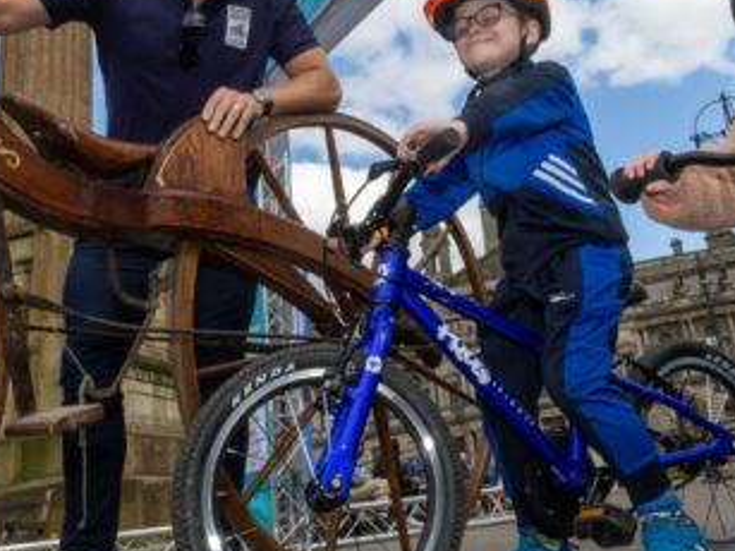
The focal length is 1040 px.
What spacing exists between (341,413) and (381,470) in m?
0.69

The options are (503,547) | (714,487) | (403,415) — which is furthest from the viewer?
(503,547)

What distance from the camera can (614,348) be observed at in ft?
10.4

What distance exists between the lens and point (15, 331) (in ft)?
9.04

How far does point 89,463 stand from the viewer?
3.55 m

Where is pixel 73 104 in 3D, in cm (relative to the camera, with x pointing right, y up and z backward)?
(-357, 212, -1280)

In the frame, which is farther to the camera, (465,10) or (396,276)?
(465,10)

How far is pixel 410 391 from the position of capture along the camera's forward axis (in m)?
2.70

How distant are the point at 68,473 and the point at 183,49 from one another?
1435 millimetres

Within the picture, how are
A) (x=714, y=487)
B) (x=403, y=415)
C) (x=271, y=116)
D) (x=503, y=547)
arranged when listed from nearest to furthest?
1. (x=403, y=415)
2. (x=271, y=116)
3. (x=714, y=487)
4. (x=503, y=547)

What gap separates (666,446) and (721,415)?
330mm

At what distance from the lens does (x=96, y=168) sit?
2.93m

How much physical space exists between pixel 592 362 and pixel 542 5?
124 cm

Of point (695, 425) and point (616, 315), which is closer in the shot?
point (616, 315)

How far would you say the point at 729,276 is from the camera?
6568cm

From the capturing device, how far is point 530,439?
3.13 m

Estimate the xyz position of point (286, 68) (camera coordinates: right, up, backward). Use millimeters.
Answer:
(-294, 760, -3751)

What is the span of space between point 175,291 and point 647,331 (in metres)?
63.3

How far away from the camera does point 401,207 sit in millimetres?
2912

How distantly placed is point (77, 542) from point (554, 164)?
1947 millimetres

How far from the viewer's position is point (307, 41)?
377 cm

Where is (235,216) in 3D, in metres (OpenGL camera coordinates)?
(-0.38, 0.18, -3.08)

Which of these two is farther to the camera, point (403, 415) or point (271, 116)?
point (271, 116)
